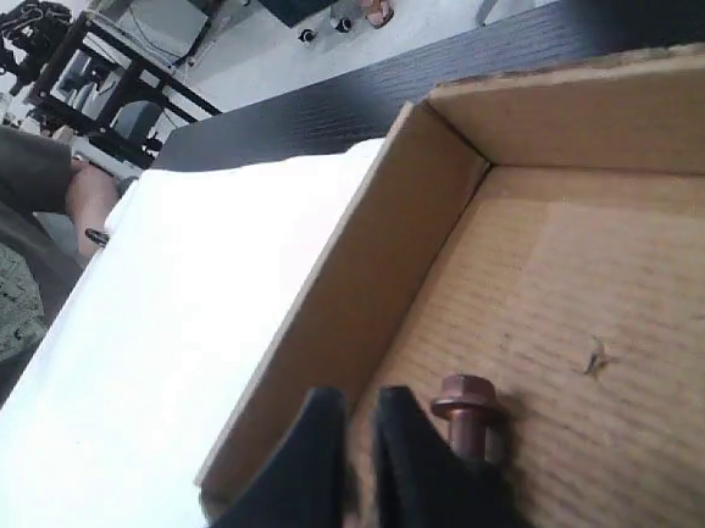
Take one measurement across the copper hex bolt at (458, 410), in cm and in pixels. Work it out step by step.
True span ≈ 1.6 cm
Edges: (435, 399), (489, 426)
Span in pixels = √((489 - 435)² + (426 - 399)²) = 60 px
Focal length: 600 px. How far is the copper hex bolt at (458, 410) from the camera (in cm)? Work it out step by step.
Depth = focal length · true span / span in pixels = 600 · 1.6 / 60 = 16.0 cm
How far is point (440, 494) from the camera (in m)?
0.08
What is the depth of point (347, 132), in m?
0.34
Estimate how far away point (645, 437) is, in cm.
13.8
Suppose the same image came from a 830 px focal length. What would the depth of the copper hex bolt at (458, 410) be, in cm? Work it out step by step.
Depth = focal length · true span / span in pixels = 830 · 1.6 / 60 = 22.1 cm
